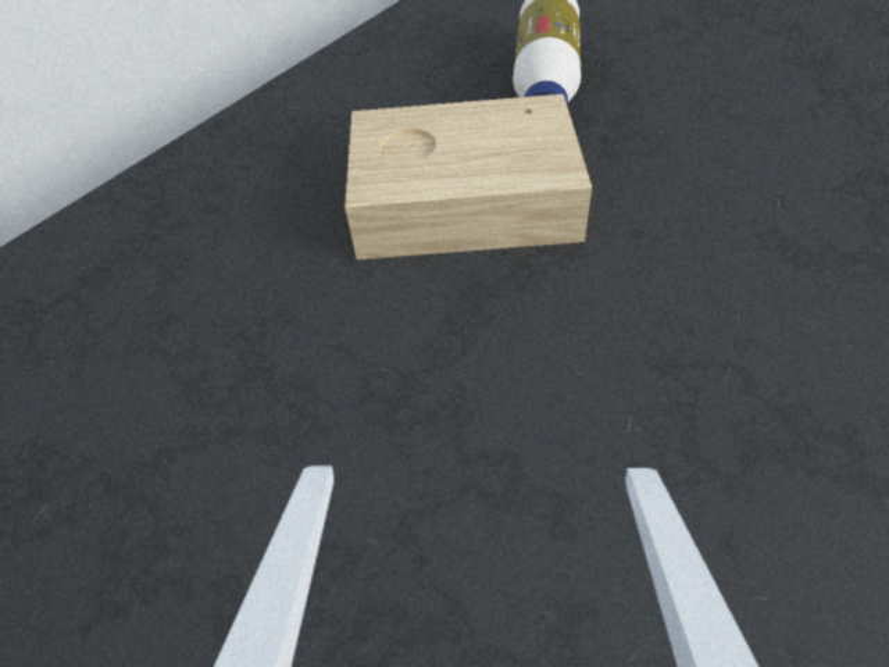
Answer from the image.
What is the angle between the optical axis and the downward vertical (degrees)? 40°.
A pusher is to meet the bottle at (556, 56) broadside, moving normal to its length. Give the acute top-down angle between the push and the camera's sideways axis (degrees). 11°.
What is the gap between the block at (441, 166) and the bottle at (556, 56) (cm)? 0.6 centimeters.
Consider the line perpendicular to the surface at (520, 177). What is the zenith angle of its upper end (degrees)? 0°.
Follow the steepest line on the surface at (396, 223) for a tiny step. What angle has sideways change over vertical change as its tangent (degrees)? 0°.
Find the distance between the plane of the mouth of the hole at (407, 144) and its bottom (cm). 0.4 centimeters.
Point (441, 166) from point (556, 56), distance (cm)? 13.4 centimeters.
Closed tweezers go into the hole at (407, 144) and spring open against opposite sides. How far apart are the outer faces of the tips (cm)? 3.4 centimeters.
